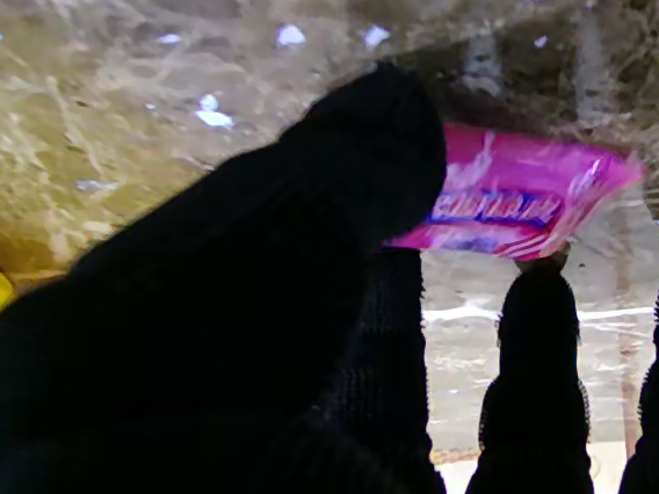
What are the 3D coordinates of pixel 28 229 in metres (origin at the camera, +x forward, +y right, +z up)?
(0.186, -0.073, 0.005)

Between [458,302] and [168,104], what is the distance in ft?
0.372

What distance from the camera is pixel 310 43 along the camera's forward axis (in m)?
0.104

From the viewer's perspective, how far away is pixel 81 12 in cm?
10.7

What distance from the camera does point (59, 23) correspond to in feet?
0.361

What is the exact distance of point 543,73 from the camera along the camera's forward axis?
0.327 ft

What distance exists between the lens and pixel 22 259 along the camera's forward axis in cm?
20.6

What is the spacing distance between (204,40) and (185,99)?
0.058 ft

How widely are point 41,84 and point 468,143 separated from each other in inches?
2.99

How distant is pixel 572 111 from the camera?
107 millimetres

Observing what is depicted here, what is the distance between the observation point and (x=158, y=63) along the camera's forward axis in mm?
115

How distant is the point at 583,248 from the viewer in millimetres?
154

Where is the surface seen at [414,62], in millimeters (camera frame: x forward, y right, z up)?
(103, 14, 30)

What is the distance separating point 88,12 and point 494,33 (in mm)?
62

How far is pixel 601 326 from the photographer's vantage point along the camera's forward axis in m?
0.204

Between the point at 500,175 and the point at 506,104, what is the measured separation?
0.047 ft

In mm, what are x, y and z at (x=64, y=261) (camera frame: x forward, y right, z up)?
(205, -72, -3)
